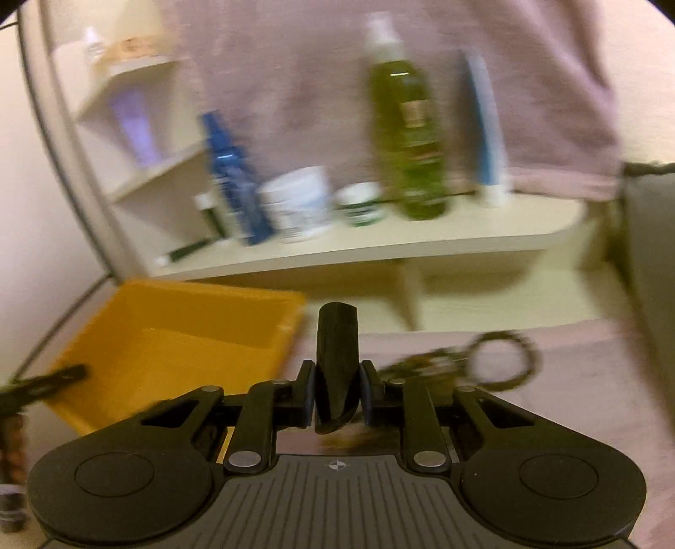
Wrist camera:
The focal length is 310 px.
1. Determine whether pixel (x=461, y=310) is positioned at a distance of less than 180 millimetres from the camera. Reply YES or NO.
NO
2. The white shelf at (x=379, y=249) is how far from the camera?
25.0 centimetres
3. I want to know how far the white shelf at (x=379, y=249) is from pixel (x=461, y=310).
11.5 centimetres
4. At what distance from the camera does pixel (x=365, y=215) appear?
27.8 centimetres
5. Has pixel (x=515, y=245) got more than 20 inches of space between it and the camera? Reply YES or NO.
NO
